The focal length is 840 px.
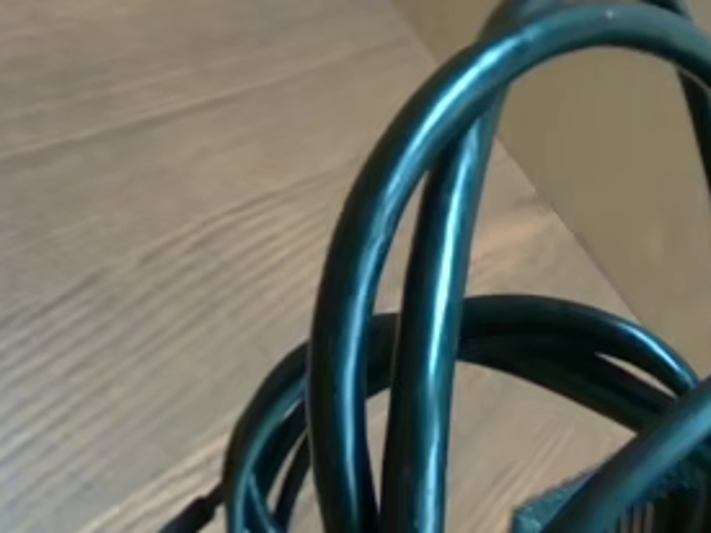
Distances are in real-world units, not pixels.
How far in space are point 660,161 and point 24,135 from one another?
0.57m

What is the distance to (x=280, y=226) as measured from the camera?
64.9 cm

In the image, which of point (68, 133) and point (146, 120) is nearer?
point (68, 133)

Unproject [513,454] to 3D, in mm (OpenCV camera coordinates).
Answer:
(129, 152, 663)

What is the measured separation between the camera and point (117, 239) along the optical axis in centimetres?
56.0

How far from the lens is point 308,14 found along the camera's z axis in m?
0.82

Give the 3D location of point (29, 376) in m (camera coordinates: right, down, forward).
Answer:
(-0.176, 0.061, 0.479)

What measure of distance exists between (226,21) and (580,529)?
71.0 cm

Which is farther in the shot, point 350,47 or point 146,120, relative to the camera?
point 350,47

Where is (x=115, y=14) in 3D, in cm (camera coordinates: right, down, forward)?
(-17.5, -18.5, 66.7)

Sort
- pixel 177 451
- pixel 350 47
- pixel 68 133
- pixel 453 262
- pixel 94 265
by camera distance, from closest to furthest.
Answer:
pixel 453 262 → pixel 177 451 → pixel 94 265 → pixel 68 133 → pixel 350 47

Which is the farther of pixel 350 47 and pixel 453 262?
pixel 350 47

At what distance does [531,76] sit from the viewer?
86.0 cm

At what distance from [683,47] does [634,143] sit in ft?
2.53

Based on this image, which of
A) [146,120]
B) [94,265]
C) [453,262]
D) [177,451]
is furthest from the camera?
[146,120]

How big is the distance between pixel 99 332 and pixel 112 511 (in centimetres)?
10.9

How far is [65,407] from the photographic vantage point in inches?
18.91

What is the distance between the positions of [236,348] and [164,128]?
17.7 cm

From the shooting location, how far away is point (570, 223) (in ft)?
2.94

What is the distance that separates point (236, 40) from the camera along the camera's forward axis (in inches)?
28.91

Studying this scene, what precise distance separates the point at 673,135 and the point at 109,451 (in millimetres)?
595

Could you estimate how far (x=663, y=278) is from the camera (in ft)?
2.80

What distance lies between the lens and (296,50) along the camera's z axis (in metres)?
0.78
